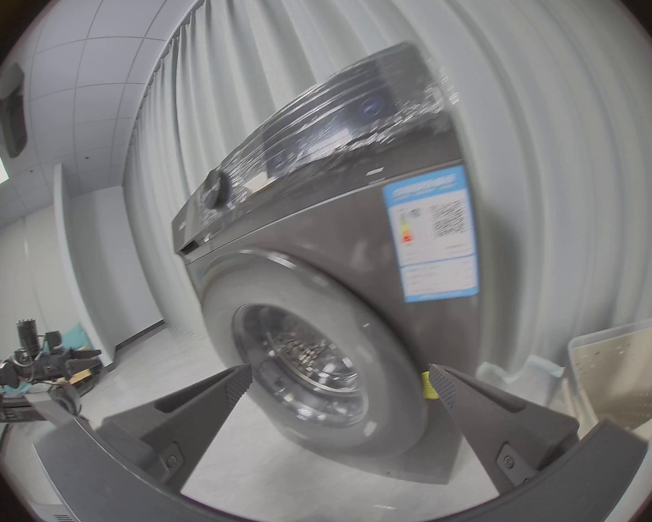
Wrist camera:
Does pixel (x=292, y=291) lie farther from the camera than pixel (x=461, y=249)? Return a boolean.
True
What's the additional depth of pixel (x=172, y=330) compared with pixel (x=350, y=394)? No need to be exact. Spell it out.
Two hundred centimetres.
Quick one: depth of pixel (x=391, y=211)? No need to be exact. Spell it out.
Sixteen centimetres.
